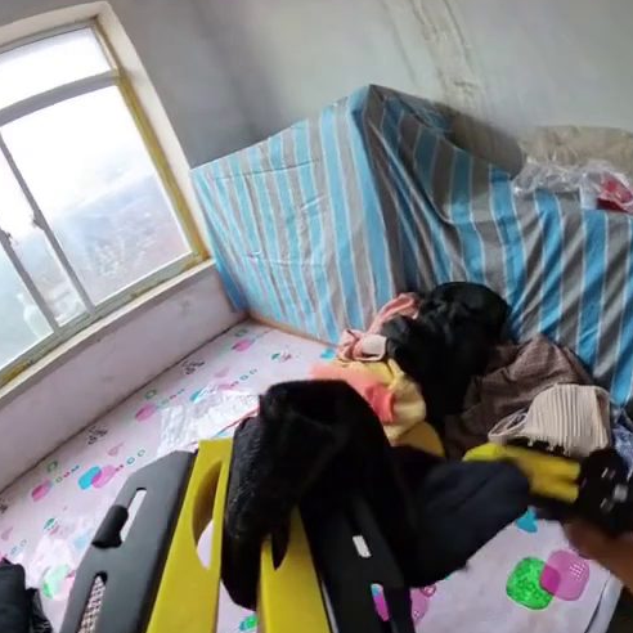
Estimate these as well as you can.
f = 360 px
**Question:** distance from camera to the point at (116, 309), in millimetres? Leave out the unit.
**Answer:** 1946

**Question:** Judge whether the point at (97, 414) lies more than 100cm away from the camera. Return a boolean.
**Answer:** True

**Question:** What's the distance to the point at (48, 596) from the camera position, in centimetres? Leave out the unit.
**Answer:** 72

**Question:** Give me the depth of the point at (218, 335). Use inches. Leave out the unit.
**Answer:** 88

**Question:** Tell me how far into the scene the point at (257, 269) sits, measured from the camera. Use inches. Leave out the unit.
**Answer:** 72

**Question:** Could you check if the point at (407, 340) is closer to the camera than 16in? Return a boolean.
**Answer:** False

